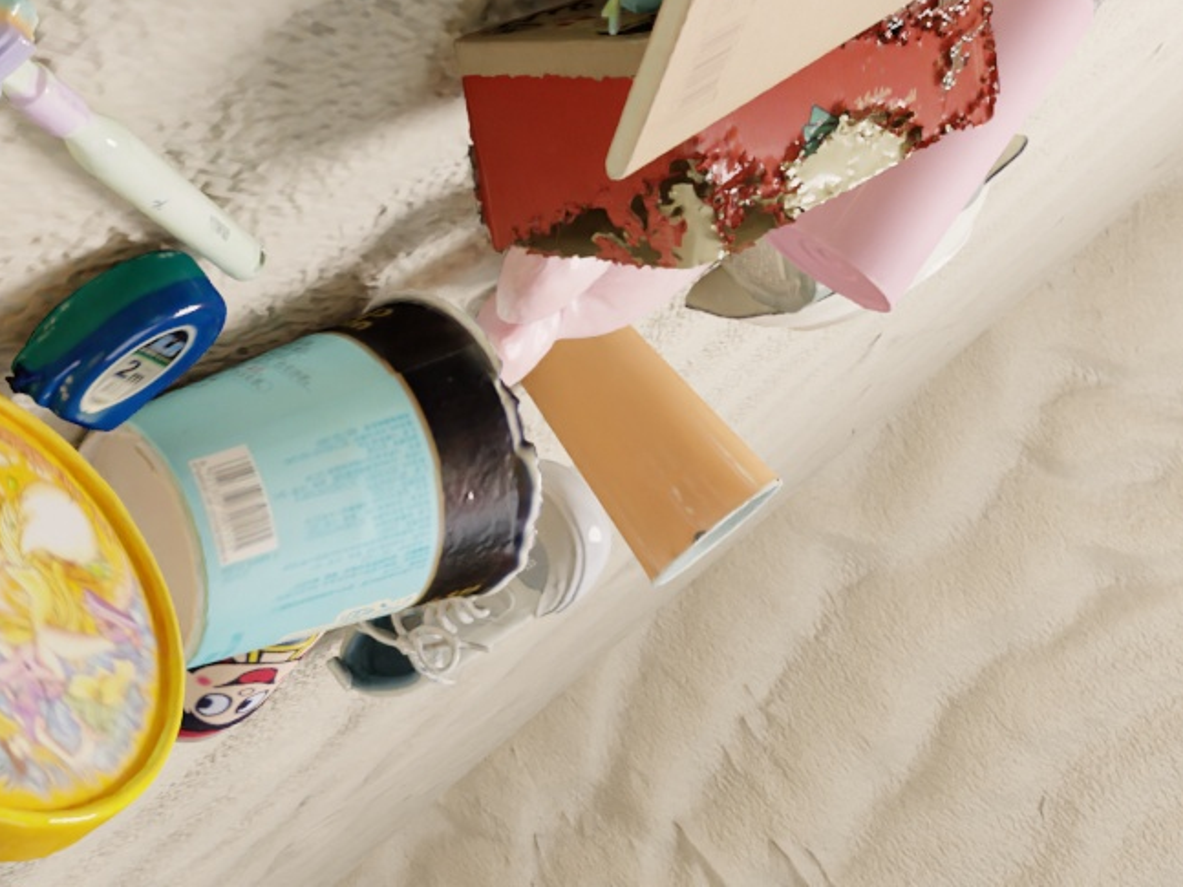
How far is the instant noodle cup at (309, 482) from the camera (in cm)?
54.1
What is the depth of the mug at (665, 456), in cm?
80.4
